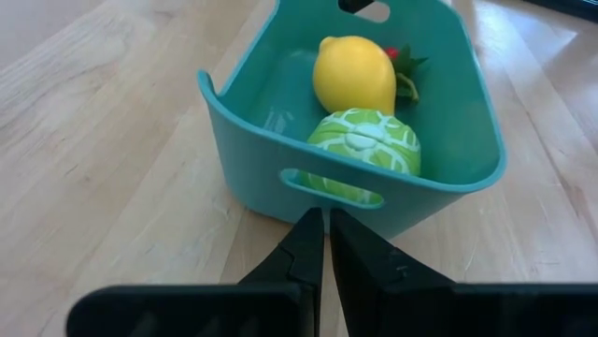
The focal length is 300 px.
the surface at (511,31) depth (from camera):
13.7 inches
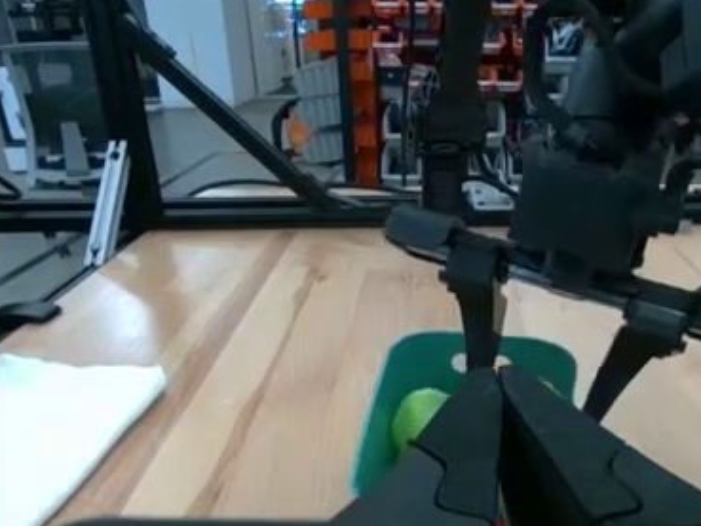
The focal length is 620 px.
the surface at (352,21) depth (from camera):
97.1 inches
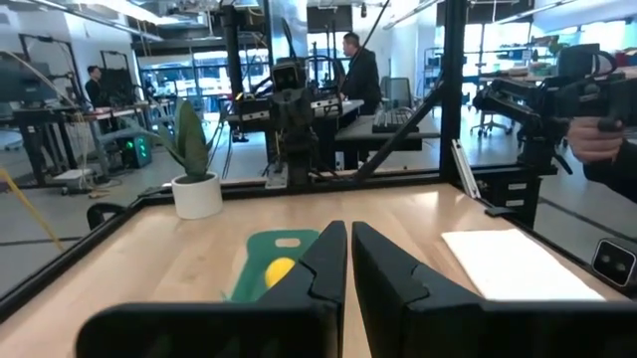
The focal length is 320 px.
the surface at (75,81) depth (from camera):
140.0 inches
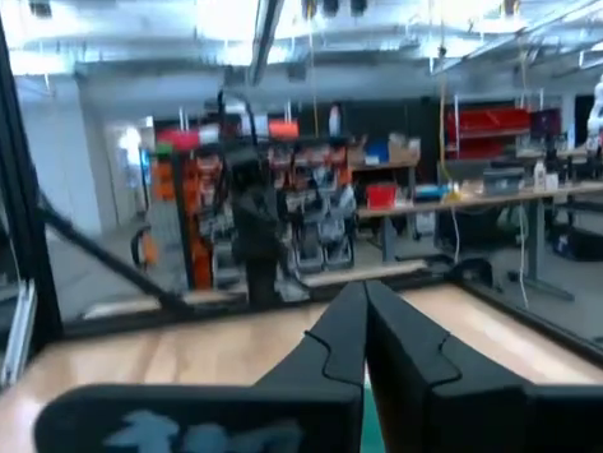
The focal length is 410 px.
the surface at (188,254) depth (from camera):
99.6 inches
